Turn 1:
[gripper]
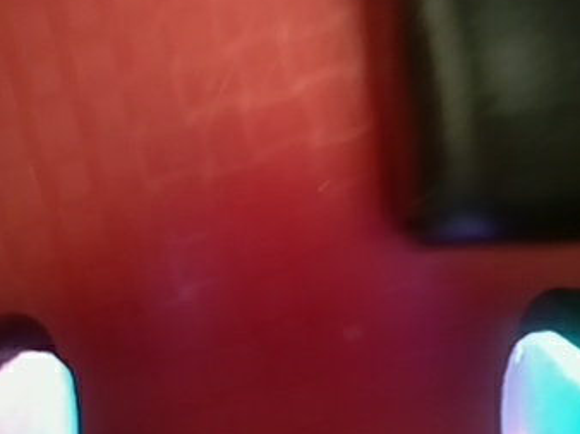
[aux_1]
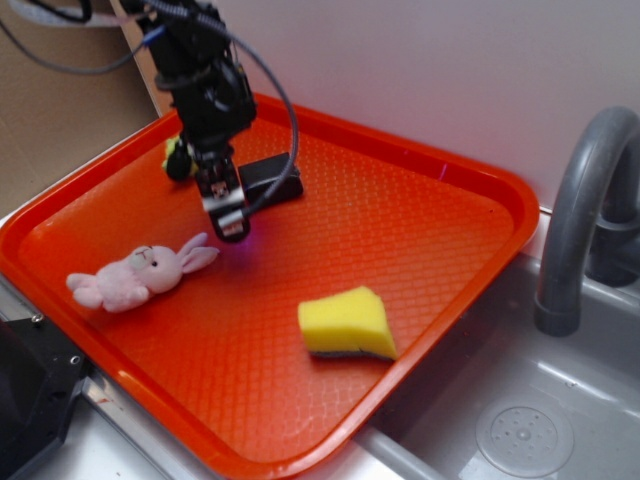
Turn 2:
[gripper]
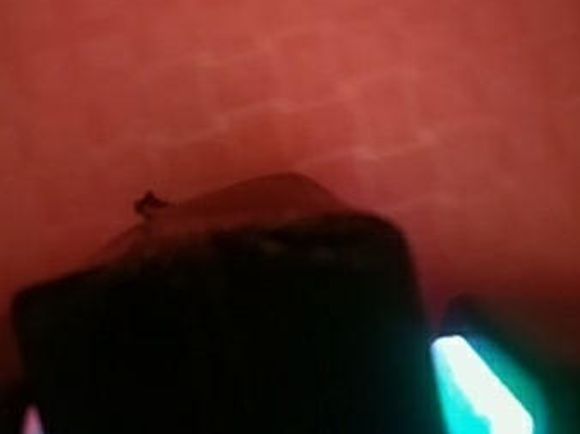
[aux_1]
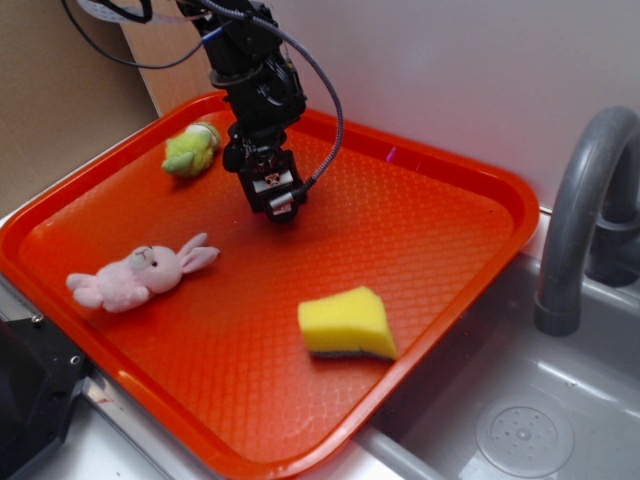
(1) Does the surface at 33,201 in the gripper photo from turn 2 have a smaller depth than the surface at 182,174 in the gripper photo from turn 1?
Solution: yes
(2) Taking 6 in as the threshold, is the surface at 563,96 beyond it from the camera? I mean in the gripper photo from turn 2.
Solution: no
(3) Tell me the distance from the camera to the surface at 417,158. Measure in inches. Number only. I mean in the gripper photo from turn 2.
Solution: 3.6
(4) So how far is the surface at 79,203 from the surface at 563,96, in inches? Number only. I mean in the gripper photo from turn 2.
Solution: 3.2
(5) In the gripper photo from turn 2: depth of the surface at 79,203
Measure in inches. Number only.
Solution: 3.5
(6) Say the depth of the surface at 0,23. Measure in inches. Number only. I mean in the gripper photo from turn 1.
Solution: 4.1
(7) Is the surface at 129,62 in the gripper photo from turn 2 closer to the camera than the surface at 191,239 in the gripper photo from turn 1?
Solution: yes
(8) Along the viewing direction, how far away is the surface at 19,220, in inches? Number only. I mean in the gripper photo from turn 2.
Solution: 3.5
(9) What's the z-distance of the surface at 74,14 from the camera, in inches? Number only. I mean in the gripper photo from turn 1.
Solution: 4.2
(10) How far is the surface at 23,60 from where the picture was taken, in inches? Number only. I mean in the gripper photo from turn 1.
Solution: 4.2
